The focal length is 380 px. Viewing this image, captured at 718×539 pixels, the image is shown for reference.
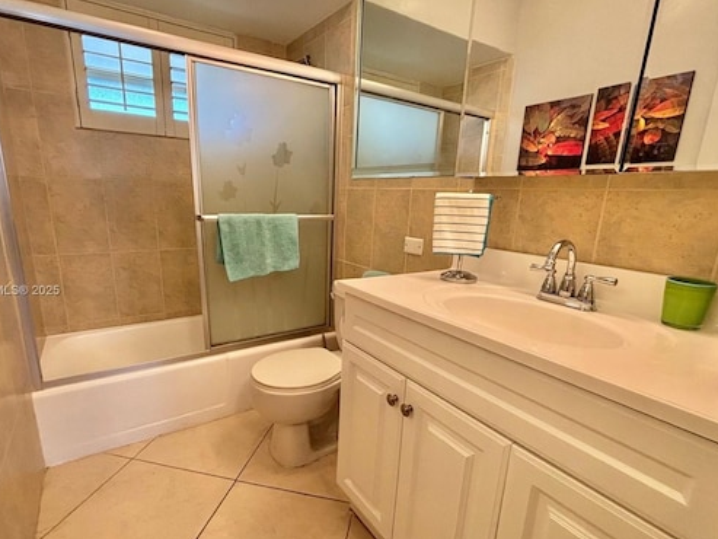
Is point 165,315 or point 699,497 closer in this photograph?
point 699,497

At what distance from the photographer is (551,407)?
0.70 metres

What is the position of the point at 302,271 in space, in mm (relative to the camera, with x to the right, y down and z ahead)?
(-348, 21, 2225)

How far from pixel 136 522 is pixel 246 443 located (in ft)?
1.76

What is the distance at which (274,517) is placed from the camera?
1331mm

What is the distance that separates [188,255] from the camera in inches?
98.1

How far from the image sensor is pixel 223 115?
1799 mm

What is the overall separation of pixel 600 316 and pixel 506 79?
89cm

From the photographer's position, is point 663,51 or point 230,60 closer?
point 663,51

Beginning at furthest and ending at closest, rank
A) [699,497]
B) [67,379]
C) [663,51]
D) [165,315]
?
1. [165,315]
2. [67,379]
3. [663,51]
4. [699,497]

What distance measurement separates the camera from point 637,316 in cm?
104

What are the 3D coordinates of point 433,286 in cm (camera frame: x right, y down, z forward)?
(24, 6, 125)

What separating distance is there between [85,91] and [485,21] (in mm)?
2045

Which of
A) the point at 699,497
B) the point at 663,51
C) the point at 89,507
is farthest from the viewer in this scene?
the point at 89,507

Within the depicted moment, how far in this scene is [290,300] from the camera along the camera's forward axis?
221 centimetres

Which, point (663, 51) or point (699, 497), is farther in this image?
point (663, 51)

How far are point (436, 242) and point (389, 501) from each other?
847mm

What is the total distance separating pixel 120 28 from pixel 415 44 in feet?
4.06

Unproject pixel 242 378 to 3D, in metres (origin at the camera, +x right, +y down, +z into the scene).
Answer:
(-0.64, 0.59, 1.97)

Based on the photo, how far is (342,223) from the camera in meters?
2.19

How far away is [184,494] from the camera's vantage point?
1.41 m

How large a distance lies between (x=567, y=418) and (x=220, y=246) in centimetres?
161

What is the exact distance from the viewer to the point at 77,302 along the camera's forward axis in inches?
84.9
